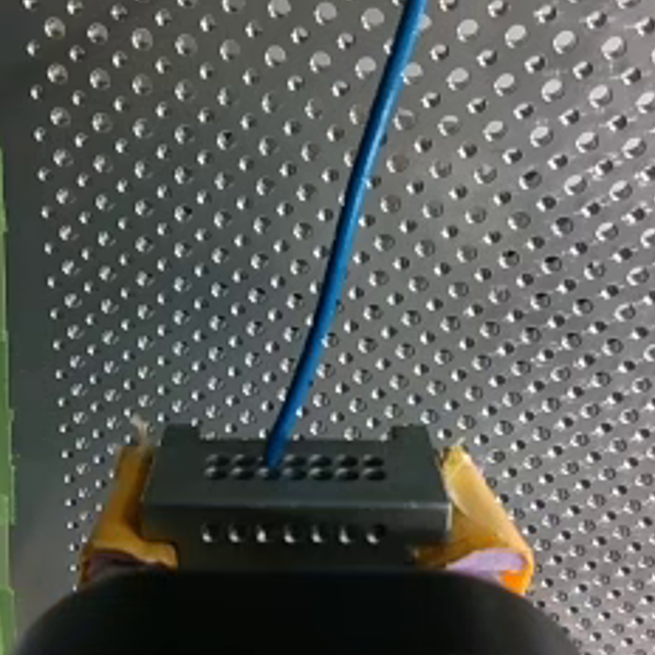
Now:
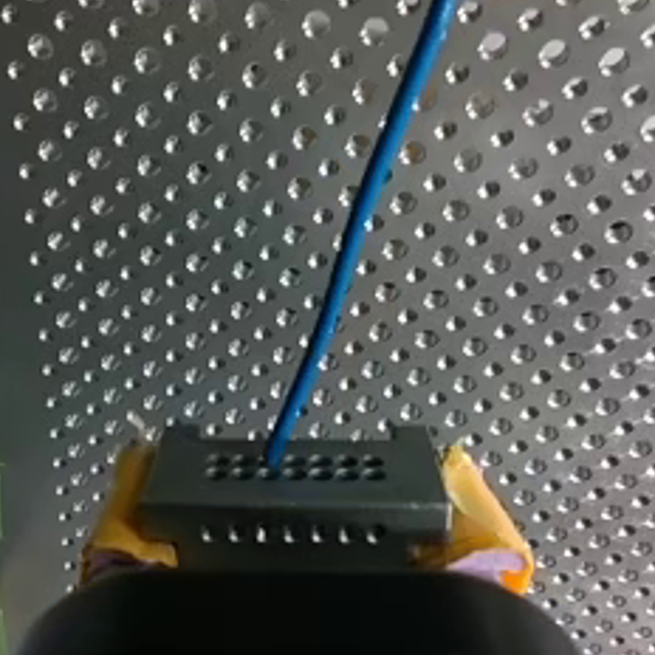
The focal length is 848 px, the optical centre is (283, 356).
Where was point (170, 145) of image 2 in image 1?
[161, 192]
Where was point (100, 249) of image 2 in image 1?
[104, 274]
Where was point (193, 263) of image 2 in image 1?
[179, 285]
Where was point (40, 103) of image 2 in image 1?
[59, 159]
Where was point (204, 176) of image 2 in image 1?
[188, 216]
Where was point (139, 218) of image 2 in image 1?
[136, 249]
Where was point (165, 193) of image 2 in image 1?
[156, 229]
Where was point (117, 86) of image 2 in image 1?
[119, 146]
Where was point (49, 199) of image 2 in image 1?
[64, 234]
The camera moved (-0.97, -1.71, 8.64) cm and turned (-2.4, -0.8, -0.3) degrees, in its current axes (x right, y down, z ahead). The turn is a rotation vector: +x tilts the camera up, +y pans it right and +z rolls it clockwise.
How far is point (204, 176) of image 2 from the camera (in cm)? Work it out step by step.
In image 1: (188, 216)
Lens distortion: small
Corrected for the turn = (188, 216) rotated by (2.4, 0.8, 0.3) degrees = (200, 179)
Parallax in x = 200 − 204 = -4 px, too small to triangulate
Depth by eye ≈ 33.4 cm
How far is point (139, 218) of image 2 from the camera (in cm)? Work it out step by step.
In image 1: (136, 249)
Lens distortion: small
Corrected for the turn = (136, 249) rotated by (2.4, 0.8, 0.3) degrees = (148, 212)
Parallax in x = 148 − 139 = 9 px, too small to triangulate
Depth by eye ≈ 34.7 cm
